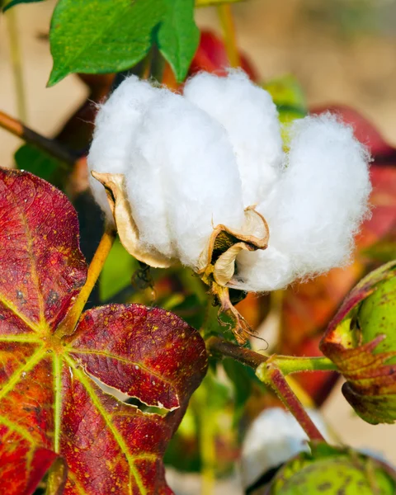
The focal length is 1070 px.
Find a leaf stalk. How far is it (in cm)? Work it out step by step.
Location: (89, 282)
Opposite edges: (63, 336), (113, 227)
Size in pixels = sqrt((113 - 63)^2 + (336 - 227)^2) = 120 px
Real size ≈ 3.6 cm
Distance from the camera = focal length * real size / size in pixels = 1070 * 3.6 / 120 = 32.1 cm
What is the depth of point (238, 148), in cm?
31.7
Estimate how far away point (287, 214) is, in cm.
30.7
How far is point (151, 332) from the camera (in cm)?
31.1
